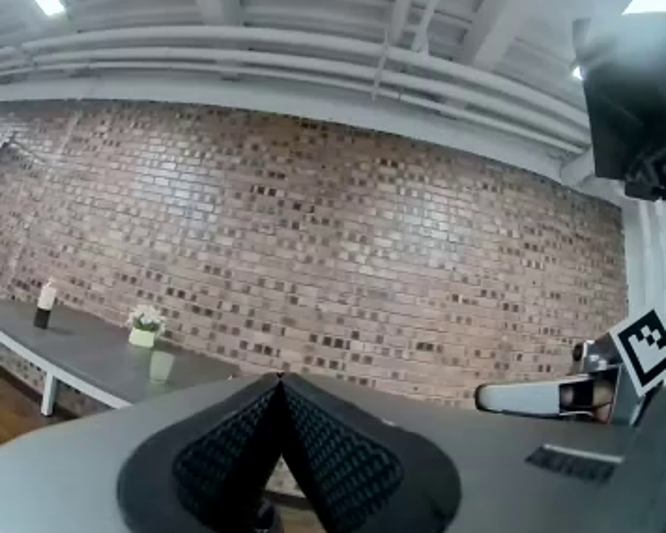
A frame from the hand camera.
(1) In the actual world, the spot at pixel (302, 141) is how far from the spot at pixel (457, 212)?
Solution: 3.7 feet
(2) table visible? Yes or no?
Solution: yes
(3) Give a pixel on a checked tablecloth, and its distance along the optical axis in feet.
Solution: I don't see any checked tablecloth in this image.
